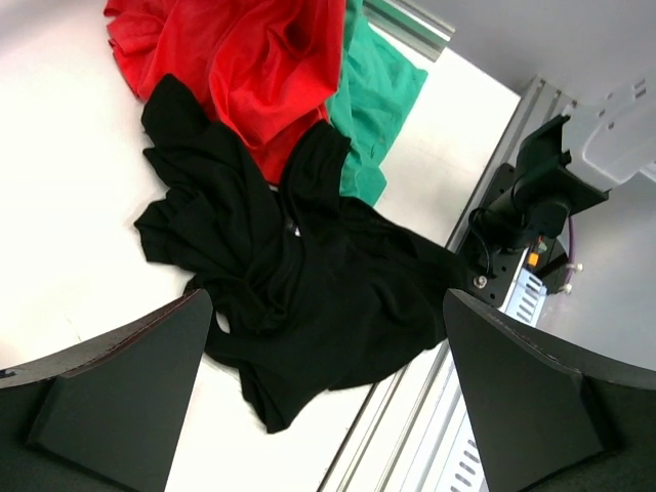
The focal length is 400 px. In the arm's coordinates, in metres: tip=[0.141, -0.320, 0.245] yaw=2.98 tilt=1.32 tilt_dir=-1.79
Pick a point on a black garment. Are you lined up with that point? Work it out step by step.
Black garment: at (331, 306)
Where the gripper would land if lowered vertically: (275, 370)
Error right in the picture: about 0.046 m
Error up in the picture: about 0.054 m
Picture right, in the arm's axes = (cos(yaw), sin(yaw)) = (cos(2.98), sin(2.98)) = (-0.987, 0.161)
Picture up, in the arm's axes = (-sin(yaw), cos(yaw)) = (-0.161, -0.987)
Move = error right * picture right + error up * picture up = 0.046 * (-0.987, 0.161) + 0.054 * (-0.161, -0.987) = (-0.054, -0.046) m
Target = tip + move = (0.141, -0.320) + (-0.054, -0.046) = (0.087, -0.366) m
Distance to move = sqrt((-0.054)^2 + (-0.046)^2) = 0.071 m
Lined up (within 0.02 m)? 0.071 >= 0.02, so no
